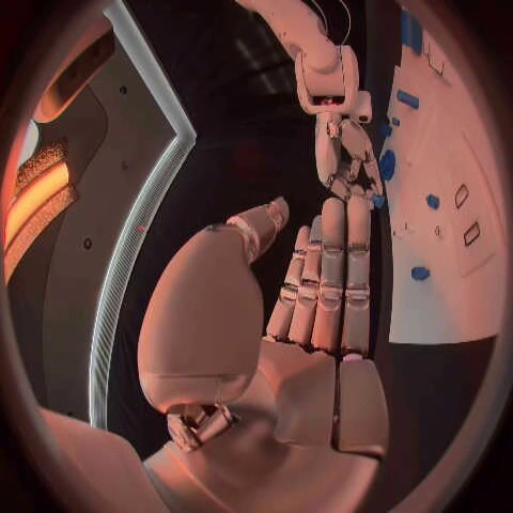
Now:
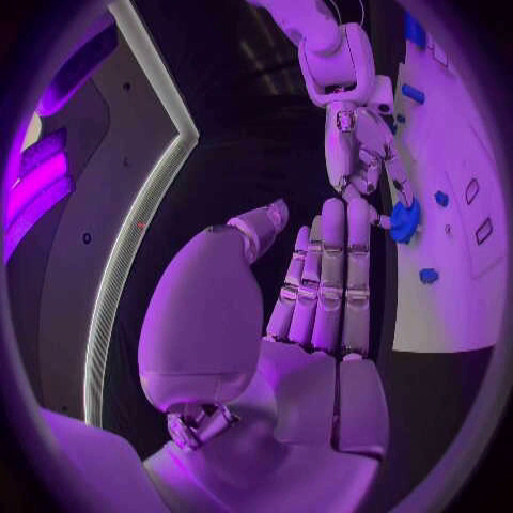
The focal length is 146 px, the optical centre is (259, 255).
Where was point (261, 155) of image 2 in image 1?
[259, 155]
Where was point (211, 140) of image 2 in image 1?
[208, 140]
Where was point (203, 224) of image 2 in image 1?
[203, 224]
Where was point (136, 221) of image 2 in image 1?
[136, 224]
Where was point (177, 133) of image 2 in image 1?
[175, 134]
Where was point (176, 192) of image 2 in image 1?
[175, 194]
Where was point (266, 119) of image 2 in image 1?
[263, 118]
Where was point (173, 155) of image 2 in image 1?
[171, 156]
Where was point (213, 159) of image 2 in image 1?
[211, 160]
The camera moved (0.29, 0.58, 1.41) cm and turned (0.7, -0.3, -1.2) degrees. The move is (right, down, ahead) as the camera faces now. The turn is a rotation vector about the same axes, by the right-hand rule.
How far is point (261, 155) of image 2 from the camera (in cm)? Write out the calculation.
Match in image 1: (259, 155)
Lens distortion: too large to triangulate
Estimated depth: about 91.7 cm
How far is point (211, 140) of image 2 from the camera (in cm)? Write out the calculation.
Match in image 1: (208, 140)
Lens distortion: too large to triangulate
Estimated depth: about 122.2 cm
